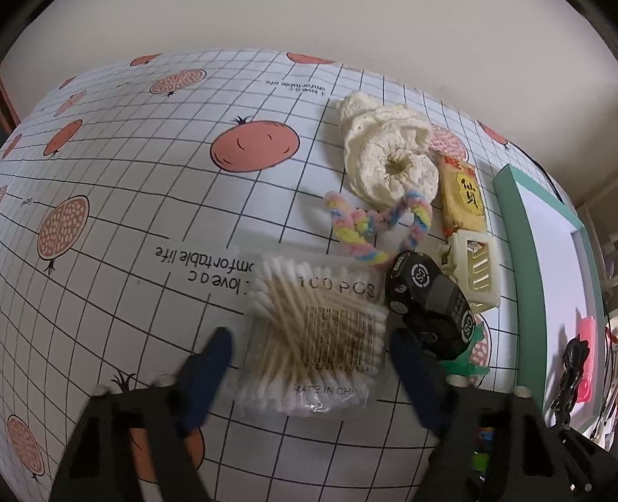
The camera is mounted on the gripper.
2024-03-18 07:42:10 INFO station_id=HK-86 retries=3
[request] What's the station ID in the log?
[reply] The station ID is HK-86.
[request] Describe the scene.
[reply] A dark gripper reaches over a white cloth with a black grid and reddish fruit drawings. A clear packet of cotton swabs lies between its fingers, with a bundle of cream fabric, a fuzzy multicolored strip and other small items behind it. At the right is a white and green container with a few things in it.
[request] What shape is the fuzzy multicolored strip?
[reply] It is bent into a wavy, curving shape.
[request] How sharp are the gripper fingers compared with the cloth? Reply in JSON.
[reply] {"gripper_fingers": "blurry", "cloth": "sharper"}
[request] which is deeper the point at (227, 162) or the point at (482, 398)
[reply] point at (227, 162)
